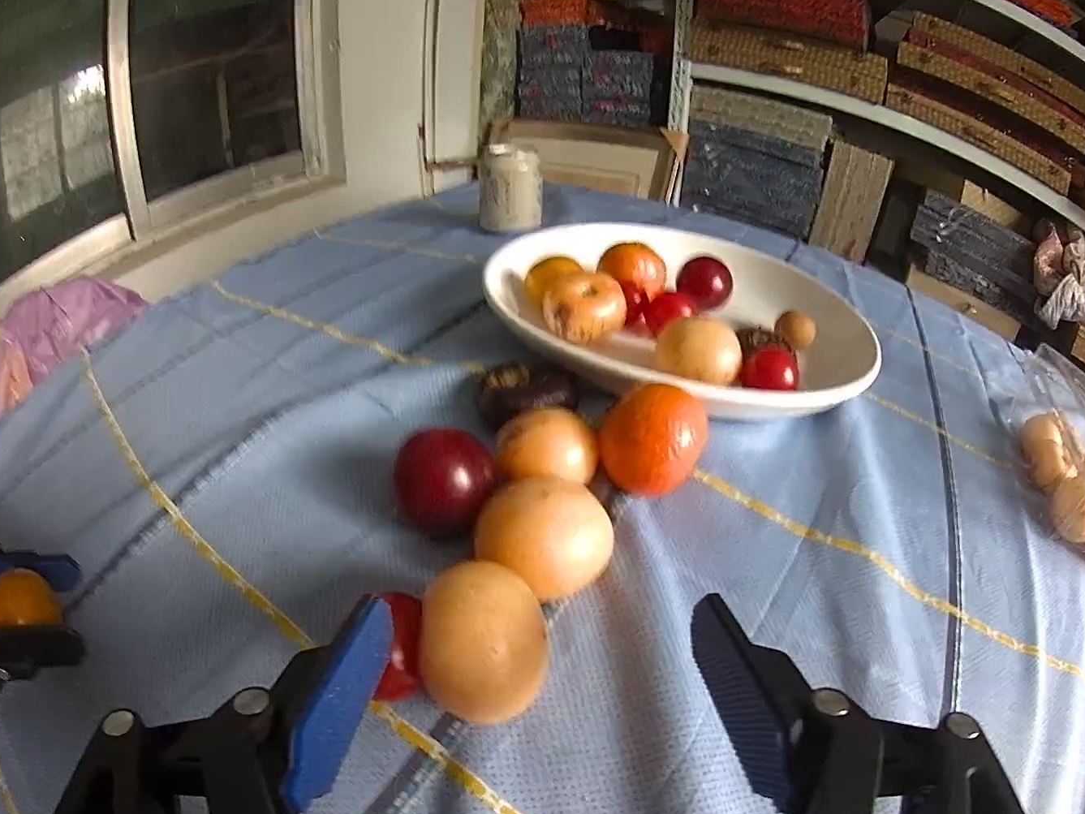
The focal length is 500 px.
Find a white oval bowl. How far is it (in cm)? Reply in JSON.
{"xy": [841, 363], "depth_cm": 26.4}
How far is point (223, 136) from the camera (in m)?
0.908
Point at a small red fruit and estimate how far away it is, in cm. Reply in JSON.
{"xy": [774, 367], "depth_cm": 22.0}
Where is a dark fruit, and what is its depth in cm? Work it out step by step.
Position in the image: (445, 473)
Endpoints: (413, 525), (468, 433)
Size in the image = √((468 − 413)² + (525 − 433)²) = 107 px
Actual size ≈ 3.9 cm
Depth = focal length × actual size / size in the image = 500 × 3.9 / 107 = 18.2 cm
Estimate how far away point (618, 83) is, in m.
1.174
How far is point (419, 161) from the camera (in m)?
1.319
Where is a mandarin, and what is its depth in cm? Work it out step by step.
Position in the image: (652, 433)
Endpoints: (625, 490), (677, 387)
Size in the image = √((677 − 625)² + (490 − 387)²) = 115 px
Actual size ≈ 4.5 cm
Depth = focal length × actual size / size in the image = 500 × 4.5 / 115 = 19.6 cm
